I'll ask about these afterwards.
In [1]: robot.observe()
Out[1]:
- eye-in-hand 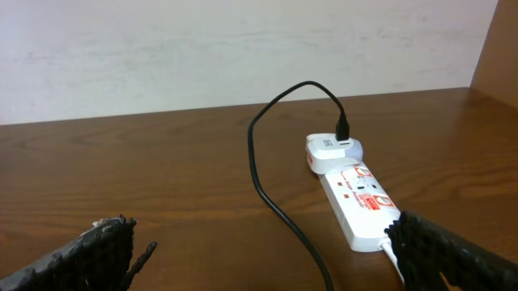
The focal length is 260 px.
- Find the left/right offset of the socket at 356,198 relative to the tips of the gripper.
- right: 12 centimetres
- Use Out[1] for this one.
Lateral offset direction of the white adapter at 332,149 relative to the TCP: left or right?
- right
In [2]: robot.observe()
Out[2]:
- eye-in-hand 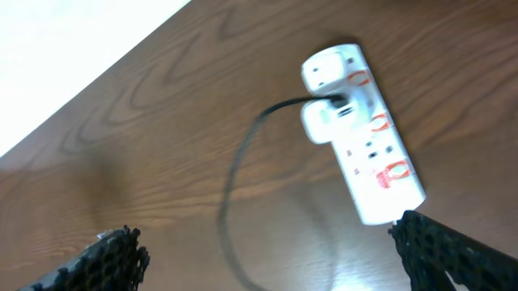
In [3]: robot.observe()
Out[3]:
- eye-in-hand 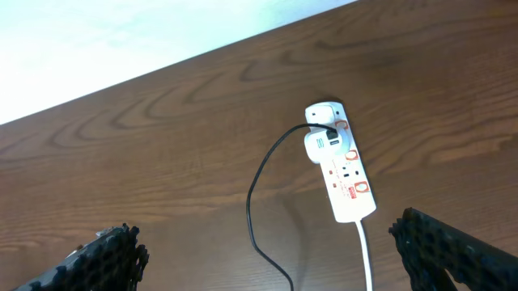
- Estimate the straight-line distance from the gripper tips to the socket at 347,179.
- around 36 centimetres
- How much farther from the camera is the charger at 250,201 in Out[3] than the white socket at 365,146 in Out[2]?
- 19 centimetres
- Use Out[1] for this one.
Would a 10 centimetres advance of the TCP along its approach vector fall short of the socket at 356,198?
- yes
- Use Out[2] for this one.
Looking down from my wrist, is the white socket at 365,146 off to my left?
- no
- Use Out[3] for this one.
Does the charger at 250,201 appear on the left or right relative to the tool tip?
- left
